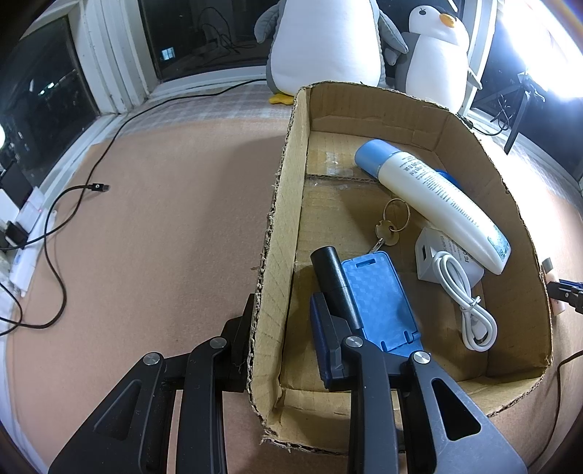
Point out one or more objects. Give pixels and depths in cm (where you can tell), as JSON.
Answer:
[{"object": "black cable", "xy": [73, 197]}, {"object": "blue cap", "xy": [376, 155], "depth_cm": 15.7}, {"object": "tan mat", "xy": [146, 255], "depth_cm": 15.9}, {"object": "cardboard box", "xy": [288, 190]}, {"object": "black cylinder", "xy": [333, 283], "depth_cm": 12.1}, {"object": "blue phone stand", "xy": [379, 299], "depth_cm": 12.4}]

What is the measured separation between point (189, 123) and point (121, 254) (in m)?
0.210

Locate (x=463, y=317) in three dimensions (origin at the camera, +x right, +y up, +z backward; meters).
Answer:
(0.108, -0.045, -0.101)

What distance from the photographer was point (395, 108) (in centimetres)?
18.8

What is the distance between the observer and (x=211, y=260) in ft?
0.511

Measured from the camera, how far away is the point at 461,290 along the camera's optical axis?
9.9cm

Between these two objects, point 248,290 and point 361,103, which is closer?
point 248,290

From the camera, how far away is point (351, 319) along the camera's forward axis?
0.111 m

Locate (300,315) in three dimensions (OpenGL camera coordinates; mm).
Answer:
(8, -42, -129)

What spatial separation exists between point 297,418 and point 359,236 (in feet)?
0.414

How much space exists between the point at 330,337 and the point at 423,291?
9.0 centimetres

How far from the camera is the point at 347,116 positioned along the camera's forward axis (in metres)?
0.210

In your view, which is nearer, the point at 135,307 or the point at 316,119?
the point at 135,307

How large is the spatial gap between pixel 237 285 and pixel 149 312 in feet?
0.229

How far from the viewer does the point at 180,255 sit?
159 millimetres

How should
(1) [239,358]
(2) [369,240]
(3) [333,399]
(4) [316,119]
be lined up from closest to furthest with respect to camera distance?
(1) [239,358], (3) [333,399], (2) [369,240], (4) [316,119]

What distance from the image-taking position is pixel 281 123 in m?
0.247

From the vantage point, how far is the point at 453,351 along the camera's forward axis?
4.23 inches
